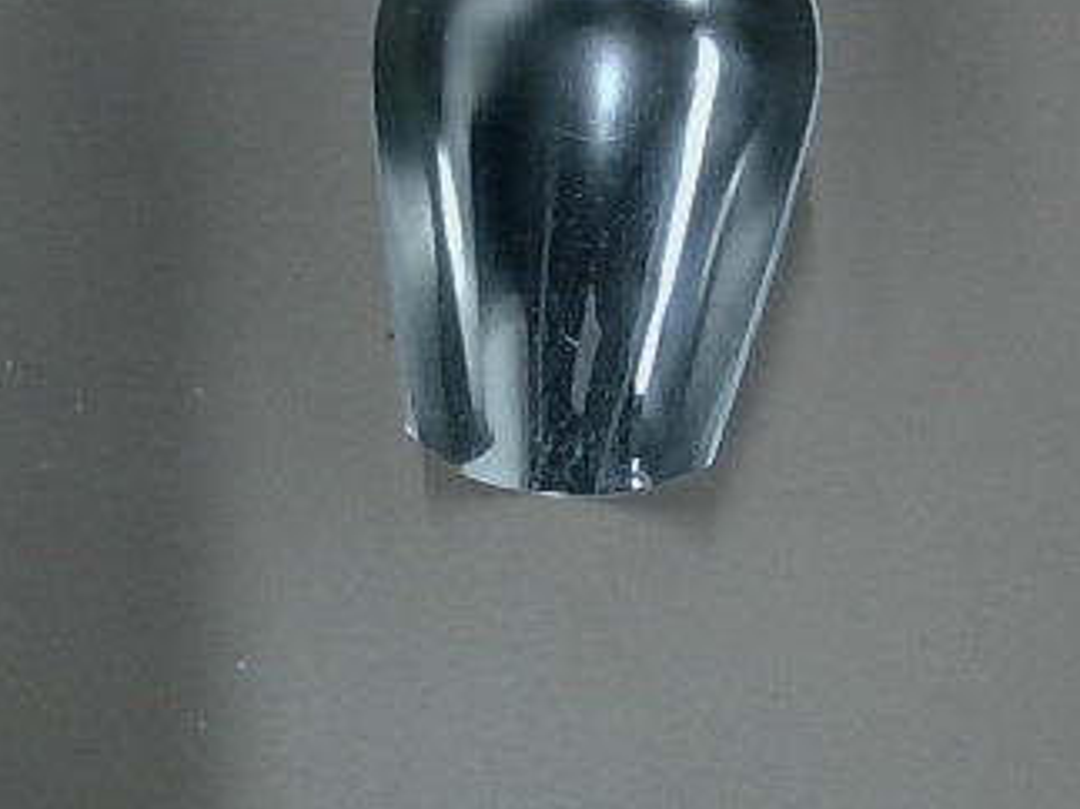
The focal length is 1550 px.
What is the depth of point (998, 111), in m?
0.377
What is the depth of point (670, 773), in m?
0.366
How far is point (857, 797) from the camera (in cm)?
36.9
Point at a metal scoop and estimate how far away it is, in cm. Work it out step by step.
Position in the image: (600, 18)
Edges: (379, 13), (814, 13)
Span in the image = 814 - 379 = 435 px
Physical span ≈ 9.2 cm
Distance = focal length * physical span / span in the image = 1550 * 9.2 / 435 = 32.8 cm
